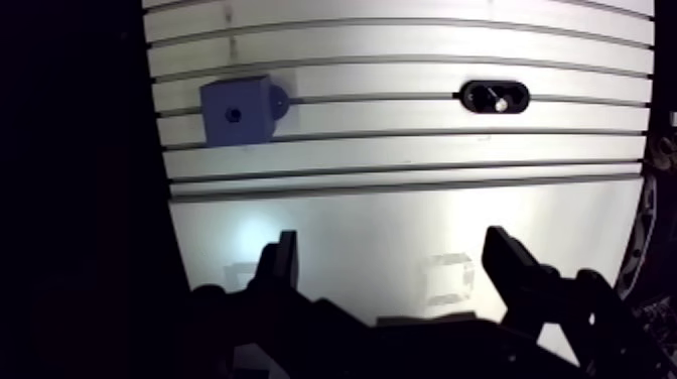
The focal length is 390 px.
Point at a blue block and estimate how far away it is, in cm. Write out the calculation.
Position in the image: (245, 103)
Opposite edges: (242, 79), (249, 143)
Span in pixels = sqrt((249 - 242)**2 + (143 - 79)**2) = 64 px
Real span ~ 7.5 cm
Depth = focal length * real span / span in pixels = 390 * 7.5 / 64 = 45.7 cm
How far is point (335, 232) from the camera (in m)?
0.556
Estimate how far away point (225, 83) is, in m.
0.427
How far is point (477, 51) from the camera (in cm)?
46.4
